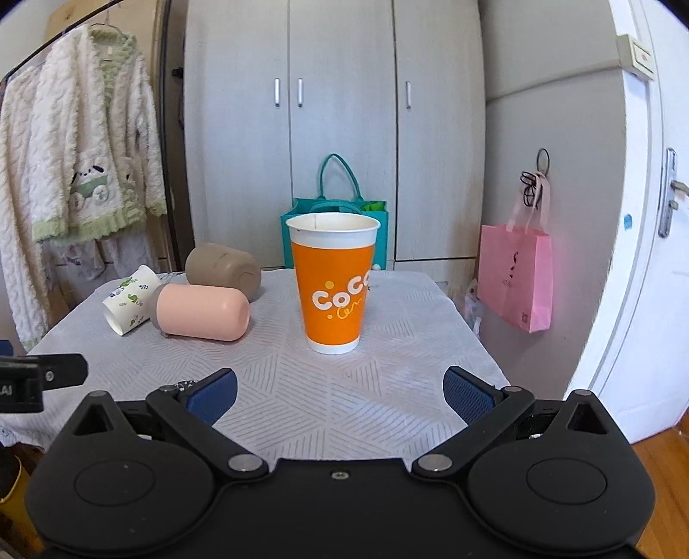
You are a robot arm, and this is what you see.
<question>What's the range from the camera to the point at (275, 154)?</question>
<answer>about 0.931 m</answer>
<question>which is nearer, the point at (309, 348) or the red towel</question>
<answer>can't see any red towel</answer>
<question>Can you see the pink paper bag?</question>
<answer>yes</answer>
